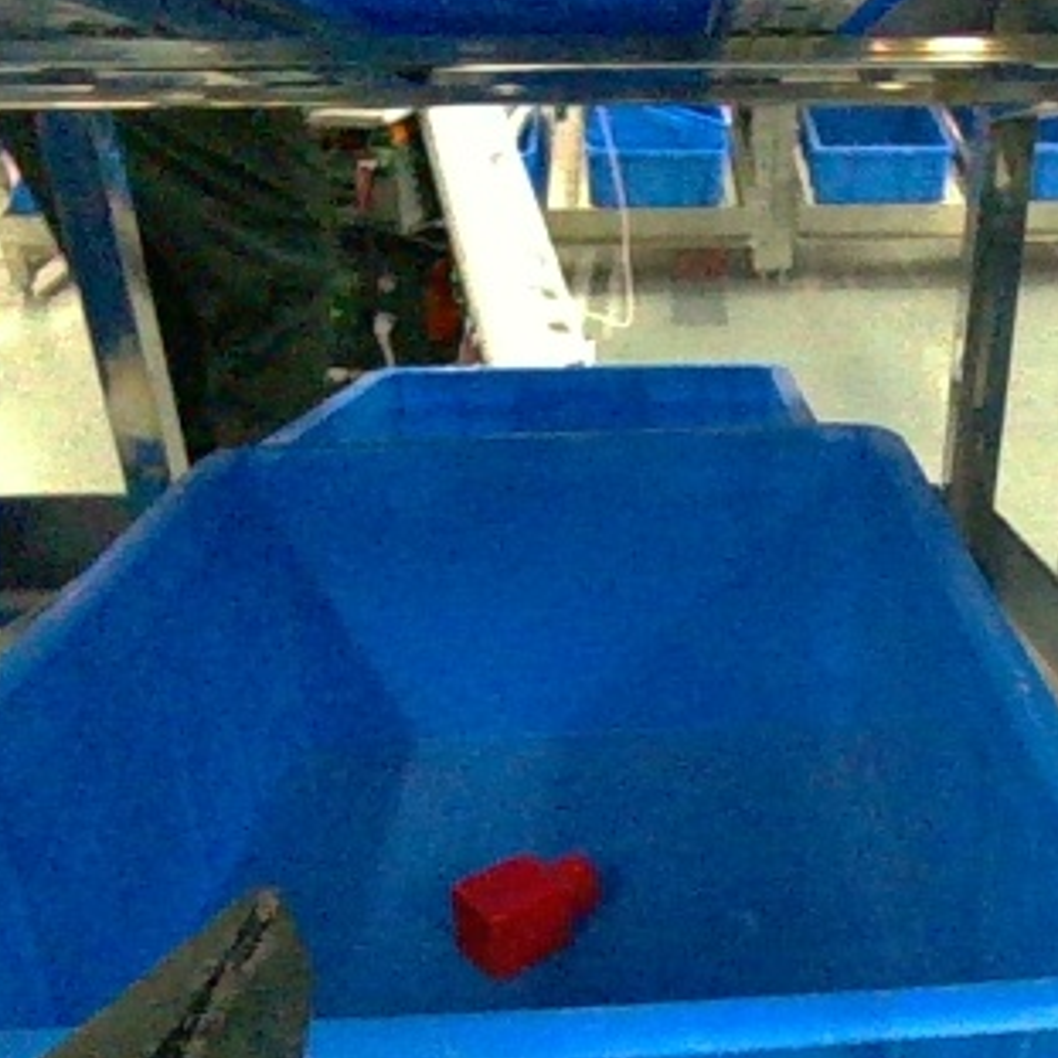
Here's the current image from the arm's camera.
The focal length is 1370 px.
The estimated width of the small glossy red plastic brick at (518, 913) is 4.1 centimetres.
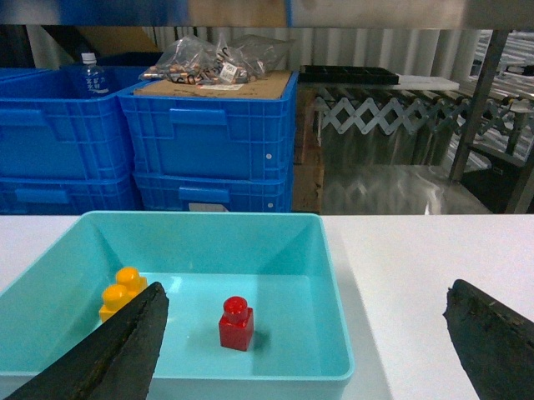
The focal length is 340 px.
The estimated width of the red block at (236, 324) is 3.7 centimetres.
